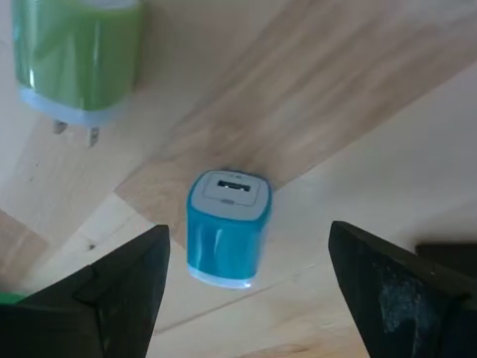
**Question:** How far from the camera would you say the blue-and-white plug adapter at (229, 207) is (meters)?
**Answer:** 0.107m or so.

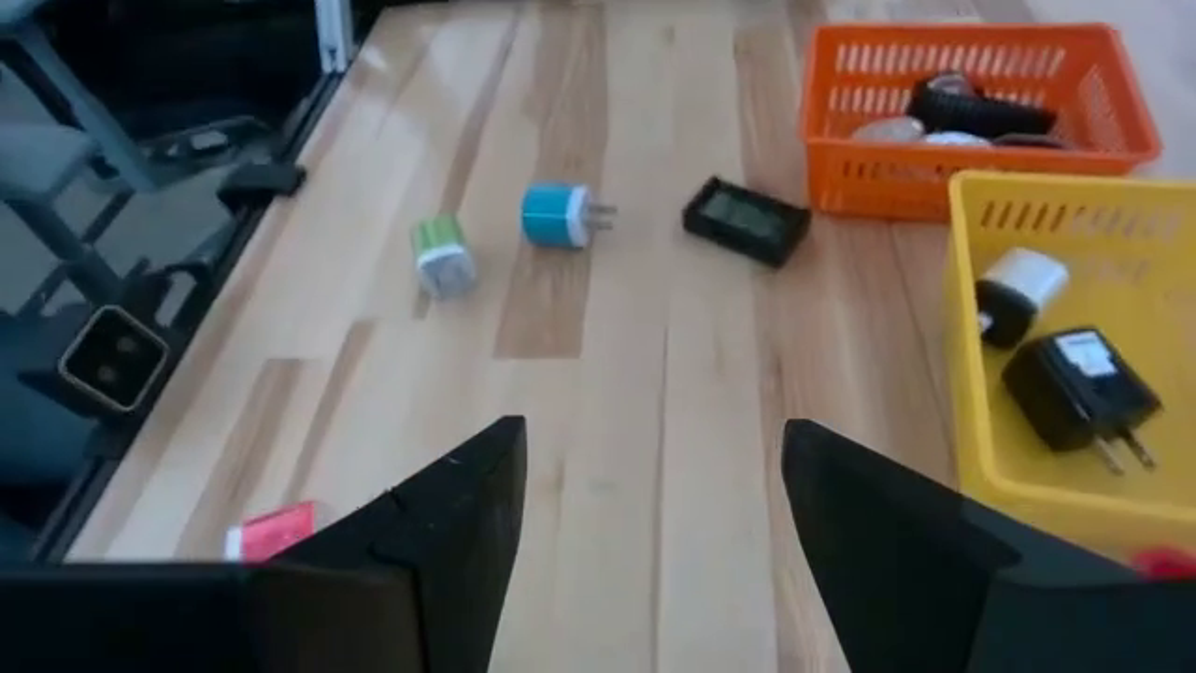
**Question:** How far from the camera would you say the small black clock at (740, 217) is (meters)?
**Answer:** 0.334m or so.

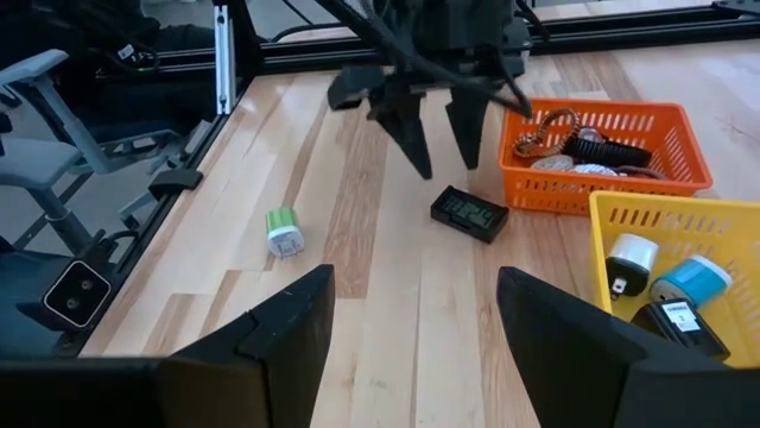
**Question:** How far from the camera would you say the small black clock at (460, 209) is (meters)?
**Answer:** 0.352m or so.

